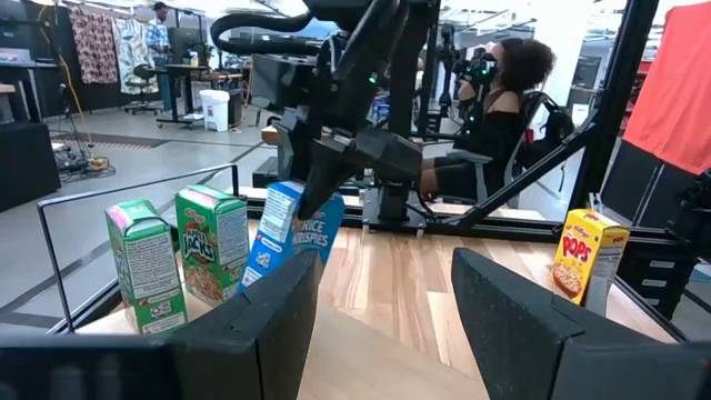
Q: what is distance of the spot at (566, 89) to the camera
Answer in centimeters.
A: 398.0 centimeters.
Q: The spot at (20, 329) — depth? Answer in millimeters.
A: 1556 millimeters.
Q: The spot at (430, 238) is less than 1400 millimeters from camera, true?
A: Yes.
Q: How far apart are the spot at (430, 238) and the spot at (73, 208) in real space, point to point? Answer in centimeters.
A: 304.6 centimeters.
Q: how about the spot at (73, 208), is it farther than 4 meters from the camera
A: No.
